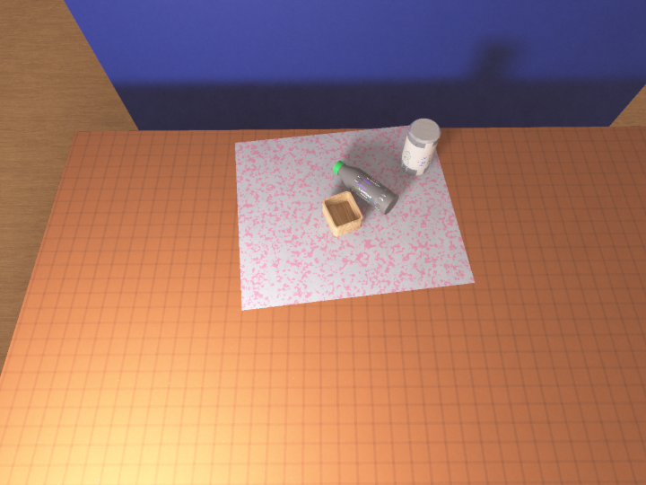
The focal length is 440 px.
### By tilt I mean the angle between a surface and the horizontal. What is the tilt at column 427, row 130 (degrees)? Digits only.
0

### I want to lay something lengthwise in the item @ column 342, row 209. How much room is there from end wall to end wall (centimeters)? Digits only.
6.8

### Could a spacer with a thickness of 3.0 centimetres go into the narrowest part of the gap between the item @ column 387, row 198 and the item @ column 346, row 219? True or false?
False

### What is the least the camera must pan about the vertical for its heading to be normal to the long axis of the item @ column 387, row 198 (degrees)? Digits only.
42

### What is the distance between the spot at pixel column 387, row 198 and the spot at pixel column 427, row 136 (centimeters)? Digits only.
15.1

